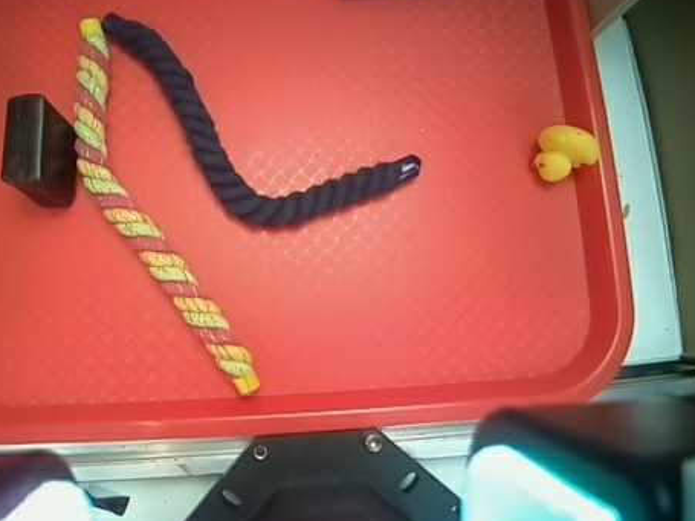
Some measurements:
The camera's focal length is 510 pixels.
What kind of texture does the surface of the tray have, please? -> A raised criss-cross diamond texture
Give me the depth of the surface at [575, 127]. -> About 303 millimetres
Tell me: the black block at [40, 148] or the yellow duck at [564, 152], which is nearer the camera? -> The black block
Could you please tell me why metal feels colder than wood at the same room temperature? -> Metal conducts heat away from your skin faster than wood does.
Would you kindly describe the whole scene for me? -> A red tray holds two twisted rope-like pieces, one dark navy and one in yellow, green and reddish tones. A black block sits at the left and a small yellow duck is by the right edge. Dark parts of the gripper show along the bottom of the view.
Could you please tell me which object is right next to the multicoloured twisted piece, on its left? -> A black block
